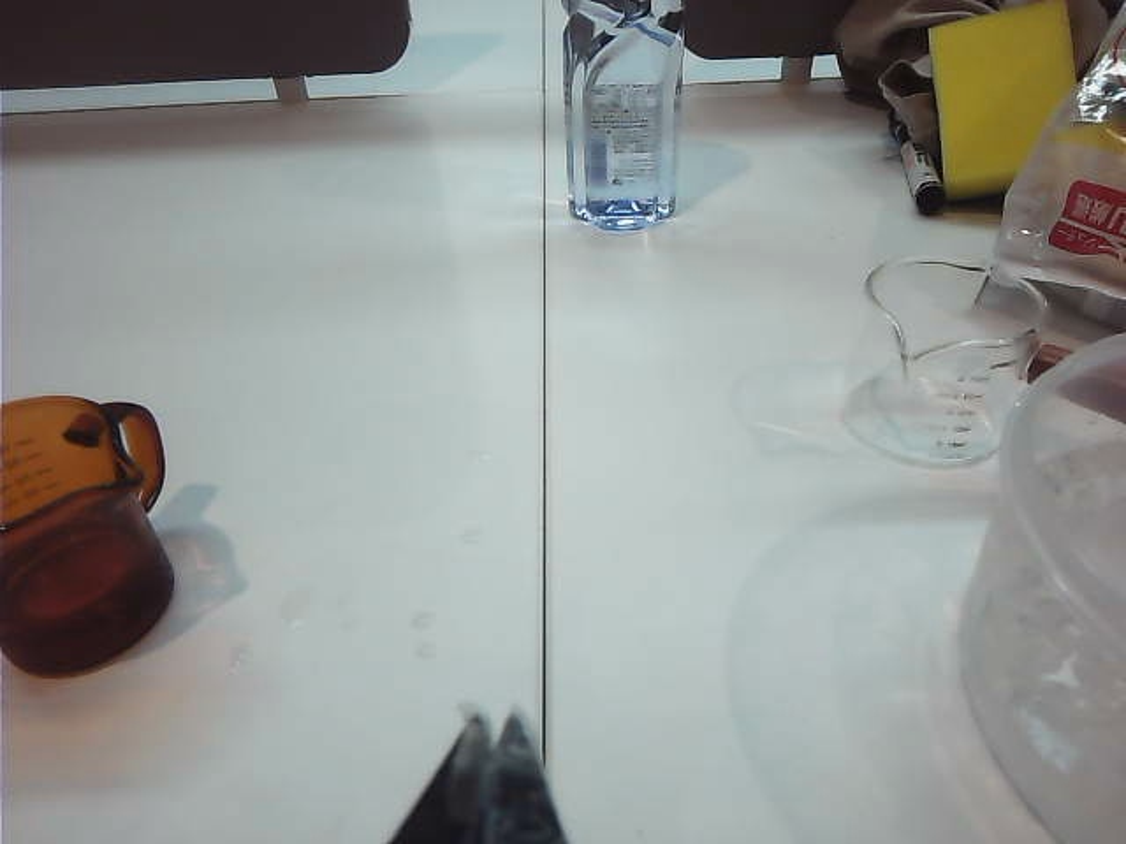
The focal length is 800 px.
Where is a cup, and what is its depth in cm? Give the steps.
Location: (83, 561)
Edges: (87, 401), (87, 669)
Size in the image = 669 - 401 = 268 px
Real size ≈ 7.8 cm
Depth = focal length · real size / size in the image = 800 · 7.8 / 268 = 23.3 cm
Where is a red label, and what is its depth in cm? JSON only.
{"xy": [1093, 220], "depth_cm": 33.2}
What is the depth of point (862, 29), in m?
0.56
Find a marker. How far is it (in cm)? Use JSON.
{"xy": [924, 183], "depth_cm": 44.9}
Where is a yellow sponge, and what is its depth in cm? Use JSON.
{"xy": [1003, 62], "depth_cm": 43.5}
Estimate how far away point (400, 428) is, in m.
0.32
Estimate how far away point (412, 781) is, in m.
0.20
